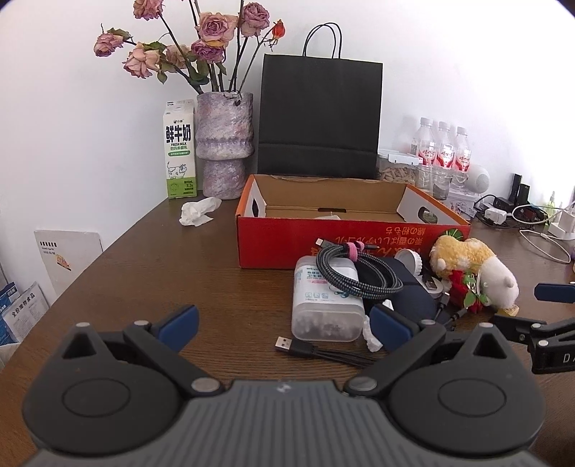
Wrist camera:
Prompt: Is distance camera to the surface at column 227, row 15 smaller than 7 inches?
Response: nope

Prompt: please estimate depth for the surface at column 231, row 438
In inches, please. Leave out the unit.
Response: 1.6

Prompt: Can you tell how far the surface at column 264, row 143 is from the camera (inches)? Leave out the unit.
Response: 21.2

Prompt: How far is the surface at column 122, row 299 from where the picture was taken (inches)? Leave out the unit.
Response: 10.5

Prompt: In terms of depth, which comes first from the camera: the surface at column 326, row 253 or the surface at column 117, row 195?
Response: surface at column 326, row 253

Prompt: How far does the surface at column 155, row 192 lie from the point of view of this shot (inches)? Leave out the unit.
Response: 27.6

